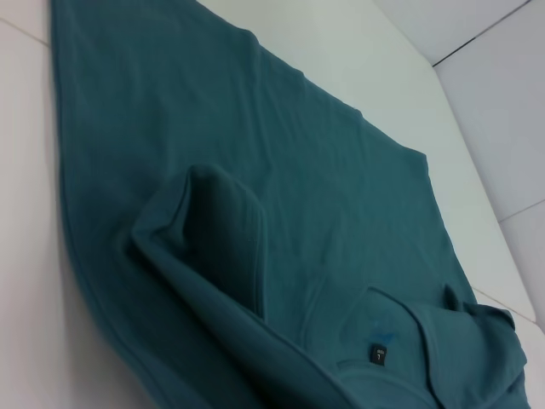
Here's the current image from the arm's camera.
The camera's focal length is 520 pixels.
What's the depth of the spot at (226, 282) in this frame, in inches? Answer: 11.6 inches.
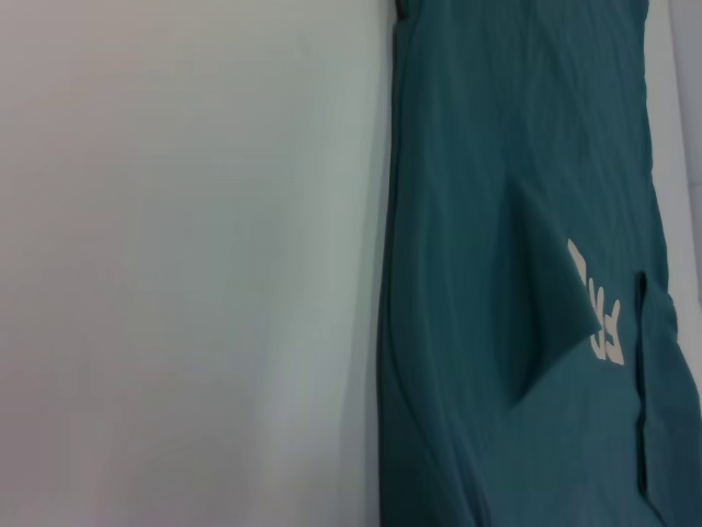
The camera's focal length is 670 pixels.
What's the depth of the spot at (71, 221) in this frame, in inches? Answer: 5.0 inches.
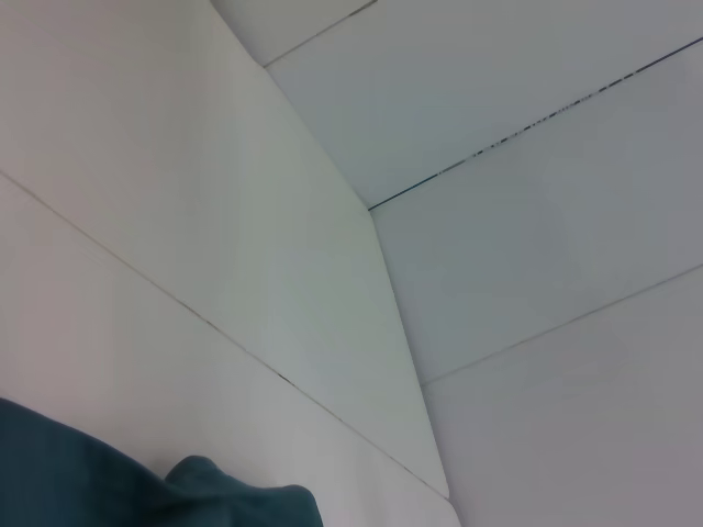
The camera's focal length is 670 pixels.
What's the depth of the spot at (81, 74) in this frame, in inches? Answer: 20.1 inches.
